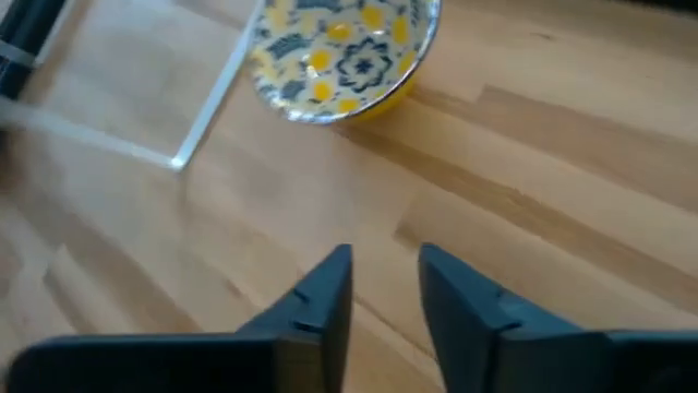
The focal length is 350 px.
Of point (279, 277) and point (556, 102), the one in front from the camera's view is point (556, 102).
Between point (467, 157) and point (634, 182), the distance is 9 cm.
The distance between the camera and point (634, 182) comes out to 18 cm.
From the camera's viewpoint, the closer of point (467, 157) and point (476, 281) is point (476, 281).
